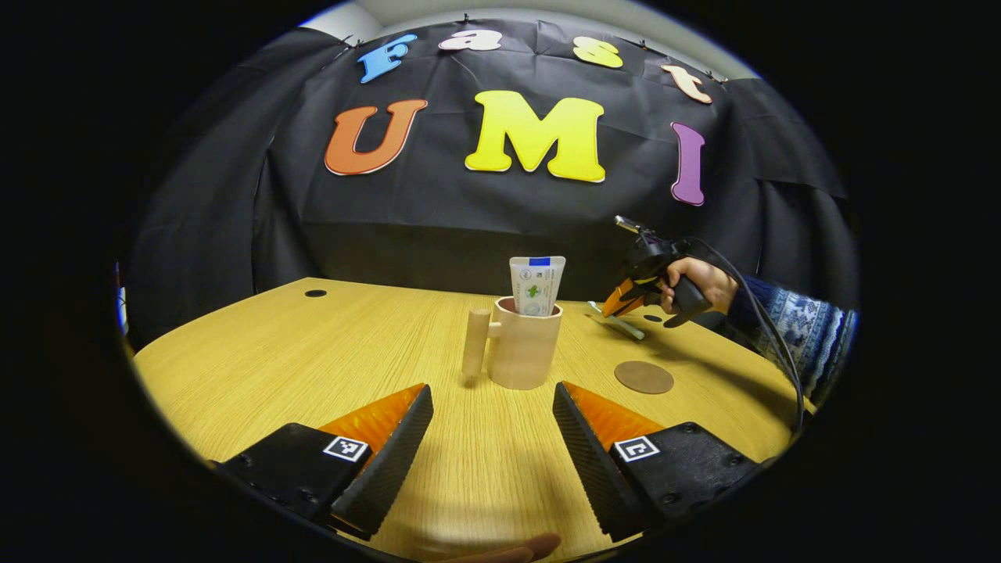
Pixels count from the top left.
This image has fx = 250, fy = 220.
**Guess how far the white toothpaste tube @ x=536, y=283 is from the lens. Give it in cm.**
20.8

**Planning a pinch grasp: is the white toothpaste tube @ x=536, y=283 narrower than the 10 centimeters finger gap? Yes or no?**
Yes.

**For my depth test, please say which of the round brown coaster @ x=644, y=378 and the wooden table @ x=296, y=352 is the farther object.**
round brown coaster

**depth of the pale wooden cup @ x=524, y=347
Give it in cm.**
22.7

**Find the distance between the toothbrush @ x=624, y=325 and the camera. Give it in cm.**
42.7

